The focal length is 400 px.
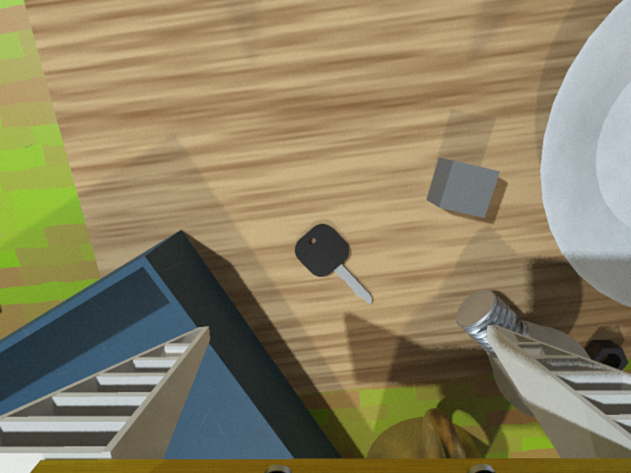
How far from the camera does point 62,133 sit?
0.213 m

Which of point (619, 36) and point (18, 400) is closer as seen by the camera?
point (619, 36)

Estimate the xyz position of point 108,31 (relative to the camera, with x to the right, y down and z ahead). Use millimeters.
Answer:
(-104, -103, 200)

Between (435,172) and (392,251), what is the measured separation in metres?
0.050

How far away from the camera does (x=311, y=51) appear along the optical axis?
20.3cm

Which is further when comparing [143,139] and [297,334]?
[297,334]

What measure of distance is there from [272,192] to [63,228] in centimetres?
12.1

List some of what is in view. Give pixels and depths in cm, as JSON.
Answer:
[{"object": "key", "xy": [327, 256], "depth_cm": 22.7}, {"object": "nut", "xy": [604, 348], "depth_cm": 23.4}, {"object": "block", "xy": [462, 187], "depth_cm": 19.6}]

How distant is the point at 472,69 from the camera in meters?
0.205

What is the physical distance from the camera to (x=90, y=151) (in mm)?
215

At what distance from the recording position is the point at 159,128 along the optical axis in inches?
8.35

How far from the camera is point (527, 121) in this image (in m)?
0.211

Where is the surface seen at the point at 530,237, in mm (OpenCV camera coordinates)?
(123, 1, 228)

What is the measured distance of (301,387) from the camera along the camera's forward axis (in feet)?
0.828

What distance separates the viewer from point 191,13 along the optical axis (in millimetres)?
198

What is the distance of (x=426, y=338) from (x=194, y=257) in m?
0.146

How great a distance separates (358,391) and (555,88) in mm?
207
